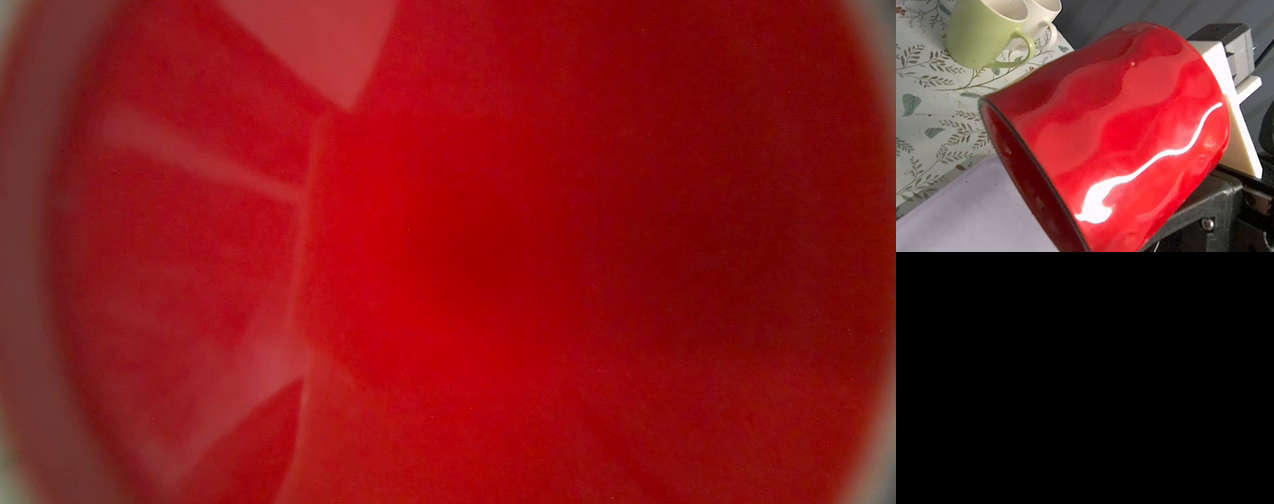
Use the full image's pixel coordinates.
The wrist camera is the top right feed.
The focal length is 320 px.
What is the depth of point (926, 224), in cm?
29.9
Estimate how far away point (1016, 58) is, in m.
0.481
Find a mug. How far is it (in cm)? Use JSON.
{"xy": [1108, 142], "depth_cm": 10.8}
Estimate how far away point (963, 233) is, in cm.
31.6
